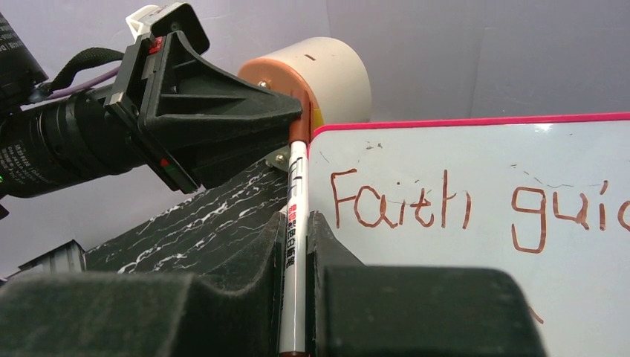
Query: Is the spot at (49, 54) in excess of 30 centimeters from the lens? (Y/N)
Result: Y
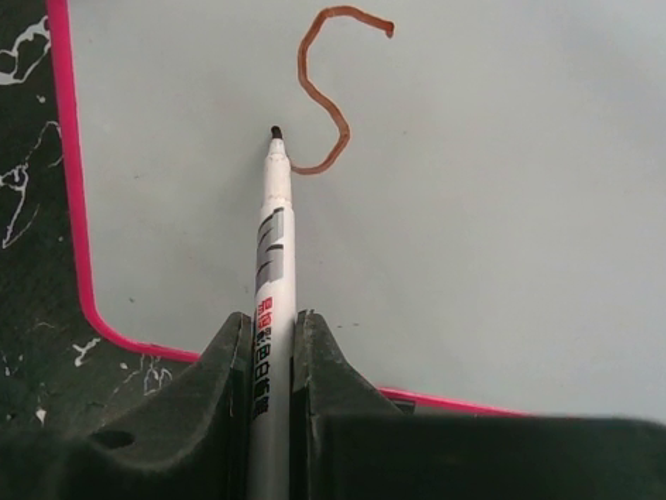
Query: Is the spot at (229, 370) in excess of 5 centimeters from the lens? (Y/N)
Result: Y
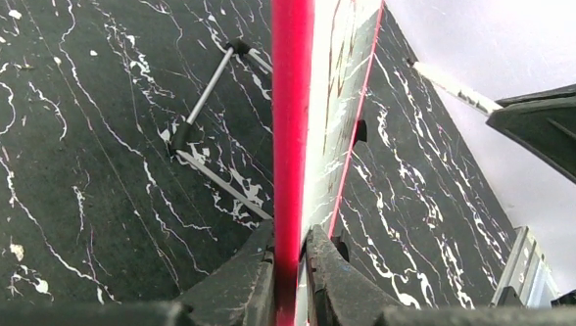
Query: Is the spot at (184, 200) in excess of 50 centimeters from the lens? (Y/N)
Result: N
